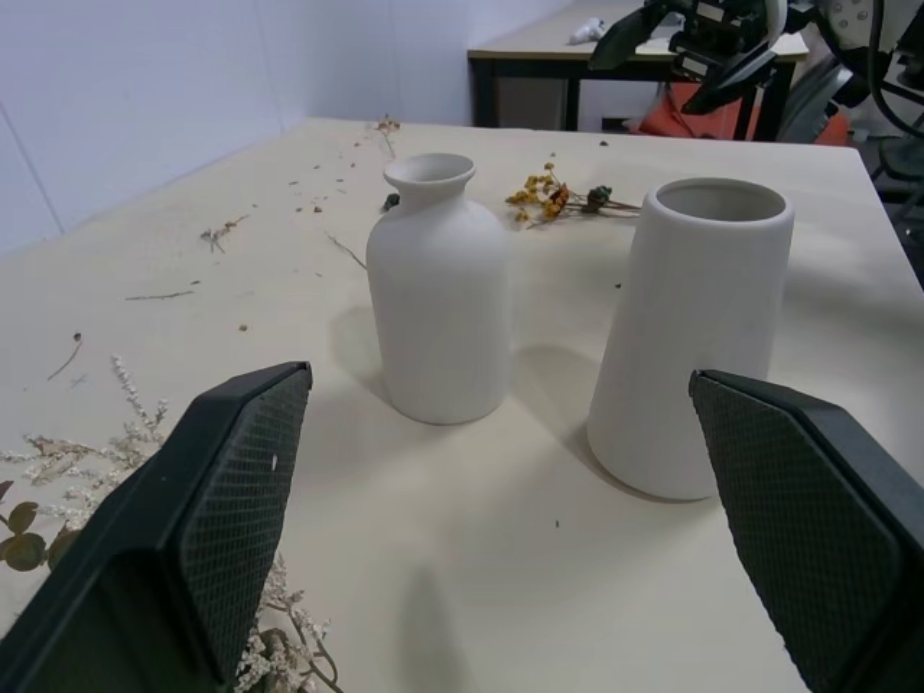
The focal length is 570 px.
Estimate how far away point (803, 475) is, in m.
0.07
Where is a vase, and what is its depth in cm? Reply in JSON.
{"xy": [700, 296], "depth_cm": 22.0}
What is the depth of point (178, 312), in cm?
45.0
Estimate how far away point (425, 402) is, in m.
0.32
